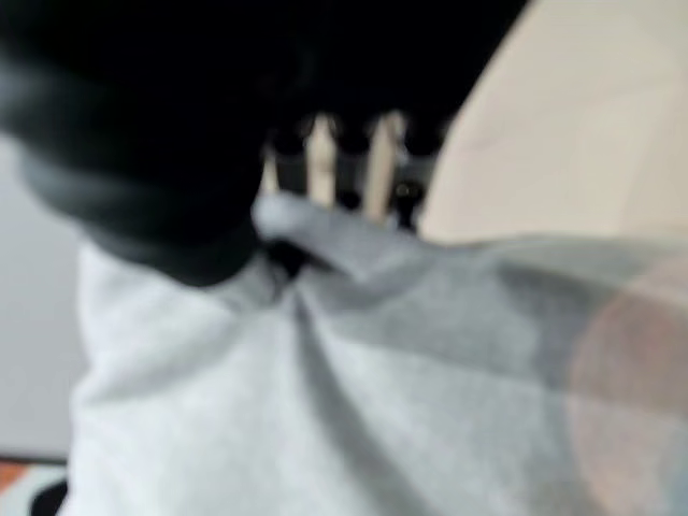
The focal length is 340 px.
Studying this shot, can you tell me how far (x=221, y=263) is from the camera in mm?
73

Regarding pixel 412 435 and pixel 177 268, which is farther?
pixel 412 435

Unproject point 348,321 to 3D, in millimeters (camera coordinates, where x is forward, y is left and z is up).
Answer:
(104, -6, -15)

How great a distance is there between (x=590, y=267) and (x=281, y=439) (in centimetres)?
10.3

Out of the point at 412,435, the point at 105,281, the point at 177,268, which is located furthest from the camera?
the point at 105,281

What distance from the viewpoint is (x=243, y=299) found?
96 millimetres

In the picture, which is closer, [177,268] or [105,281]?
[177,268]

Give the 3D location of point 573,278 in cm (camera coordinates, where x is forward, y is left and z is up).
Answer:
(9.6, -6.9, -0.1)

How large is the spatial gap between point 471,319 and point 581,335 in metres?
0.028

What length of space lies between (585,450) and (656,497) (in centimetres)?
1.7

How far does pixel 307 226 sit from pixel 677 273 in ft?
0.378

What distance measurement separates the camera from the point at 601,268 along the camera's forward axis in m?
0.099

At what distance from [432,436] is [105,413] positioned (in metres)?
0.111

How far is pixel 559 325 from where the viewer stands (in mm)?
93

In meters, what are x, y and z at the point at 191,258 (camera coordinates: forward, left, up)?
(0.066, 0.027, 0.003)

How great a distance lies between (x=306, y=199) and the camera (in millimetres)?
115

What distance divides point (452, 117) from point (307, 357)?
2.95 inches

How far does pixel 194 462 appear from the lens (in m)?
0.105

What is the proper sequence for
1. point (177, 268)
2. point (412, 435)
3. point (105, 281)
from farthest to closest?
point (105, 281), point (412, 435), point (177, 268)

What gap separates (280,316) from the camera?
110mm

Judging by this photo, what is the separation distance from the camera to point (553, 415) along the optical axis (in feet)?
0.286

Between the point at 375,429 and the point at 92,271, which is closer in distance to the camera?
the point at 375,429

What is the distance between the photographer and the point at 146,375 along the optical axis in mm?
117
